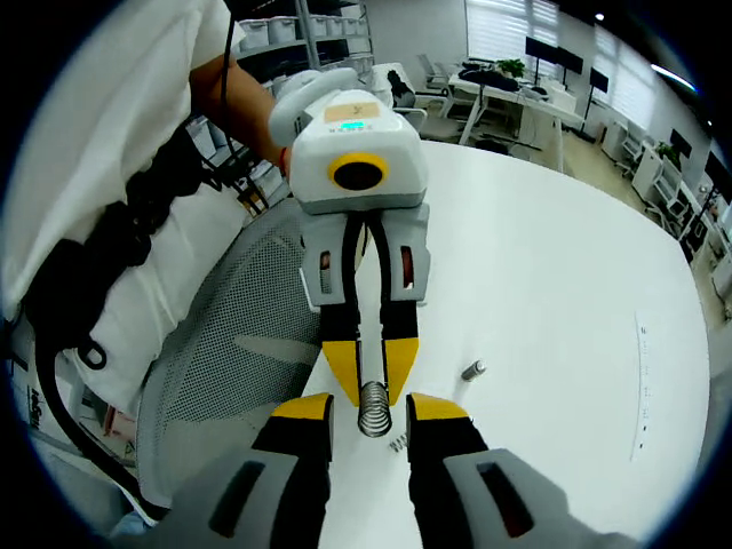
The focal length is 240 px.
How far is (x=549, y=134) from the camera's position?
5.544 ft

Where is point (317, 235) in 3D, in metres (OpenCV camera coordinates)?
(-0.034, -0.031, 0.150)

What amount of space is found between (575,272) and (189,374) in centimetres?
62.7

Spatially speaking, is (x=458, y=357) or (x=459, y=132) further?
(x=459, y=132)

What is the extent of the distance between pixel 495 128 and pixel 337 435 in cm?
305.2

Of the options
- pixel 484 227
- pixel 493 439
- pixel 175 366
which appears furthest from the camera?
pixel 484 227

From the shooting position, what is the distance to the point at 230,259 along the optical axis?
0.253m

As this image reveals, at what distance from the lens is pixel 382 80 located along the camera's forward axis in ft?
3.984

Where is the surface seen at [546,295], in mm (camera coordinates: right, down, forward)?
(286, 20, 318)

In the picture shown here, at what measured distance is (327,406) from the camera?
8.9cm

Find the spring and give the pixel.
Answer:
[374,408]

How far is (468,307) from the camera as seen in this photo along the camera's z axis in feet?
1.077

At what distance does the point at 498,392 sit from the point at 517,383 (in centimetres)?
3.2

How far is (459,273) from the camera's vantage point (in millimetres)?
360

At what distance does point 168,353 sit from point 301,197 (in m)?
0.232

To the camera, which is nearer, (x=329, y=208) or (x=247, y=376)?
(x=329, y=208)

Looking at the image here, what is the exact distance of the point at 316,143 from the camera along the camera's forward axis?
89mm

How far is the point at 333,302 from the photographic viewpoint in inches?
5.71
